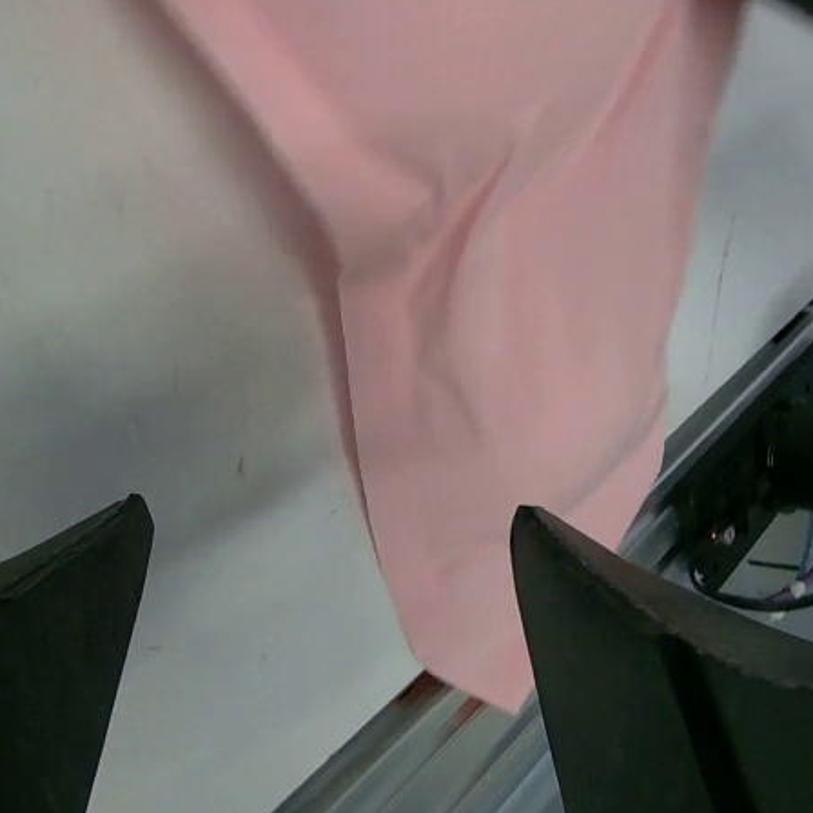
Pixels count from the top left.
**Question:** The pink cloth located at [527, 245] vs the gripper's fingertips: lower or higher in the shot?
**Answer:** In the shot, the pink cloth located at [527, 245] appears higher than the gripper's fingertips.

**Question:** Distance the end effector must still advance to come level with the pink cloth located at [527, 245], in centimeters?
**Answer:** The forward distance from the fingertips along the gripper's axis to the pink cloth located at [527, 245] is 15.6cm.

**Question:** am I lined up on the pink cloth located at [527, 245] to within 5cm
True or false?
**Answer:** False

